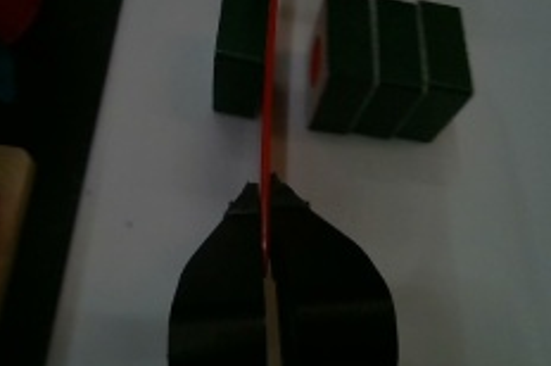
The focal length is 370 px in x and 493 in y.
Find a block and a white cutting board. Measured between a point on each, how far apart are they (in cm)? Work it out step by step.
Block: at (243, 17), depth ≈ 13.6 cm
White cutting board: at (457, 226), depth ≈ 15.3 cm
Difference in the image plane ≈ 10.8 cm
Depth difference = 15.3 − 13.6 = 1.7 cm
Total distance = √(difference in the image plane² + depth difference²) = √(10.8² + 1.7²) = 10.9 cm
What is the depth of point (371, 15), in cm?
13.8
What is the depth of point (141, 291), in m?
0.134
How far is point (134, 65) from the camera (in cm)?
16.0
